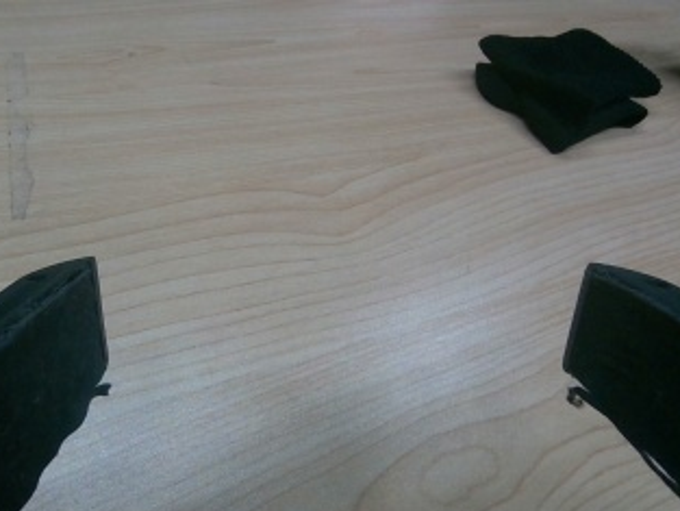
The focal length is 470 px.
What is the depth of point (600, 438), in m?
0.138
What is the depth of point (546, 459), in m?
0.132
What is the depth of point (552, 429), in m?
0.139
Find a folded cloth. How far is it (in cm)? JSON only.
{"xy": [570, 85], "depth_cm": 25.1}
